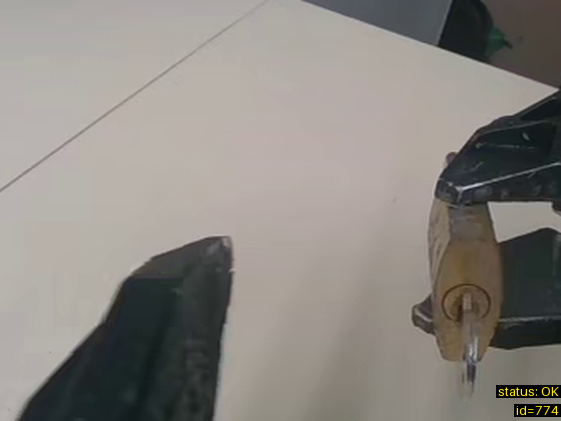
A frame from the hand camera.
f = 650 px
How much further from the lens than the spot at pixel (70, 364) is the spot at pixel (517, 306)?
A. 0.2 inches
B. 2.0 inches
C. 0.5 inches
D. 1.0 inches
B
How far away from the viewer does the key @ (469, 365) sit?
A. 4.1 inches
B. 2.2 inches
A
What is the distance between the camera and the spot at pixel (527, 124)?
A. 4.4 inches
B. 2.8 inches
A
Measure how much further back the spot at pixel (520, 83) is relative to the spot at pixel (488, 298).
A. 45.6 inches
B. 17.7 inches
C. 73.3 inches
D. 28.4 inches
B
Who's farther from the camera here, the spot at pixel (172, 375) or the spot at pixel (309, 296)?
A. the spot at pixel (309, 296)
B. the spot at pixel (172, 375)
A
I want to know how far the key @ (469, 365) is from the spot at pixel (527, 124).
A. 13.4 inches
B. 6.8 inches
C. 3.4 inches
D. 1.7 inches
D
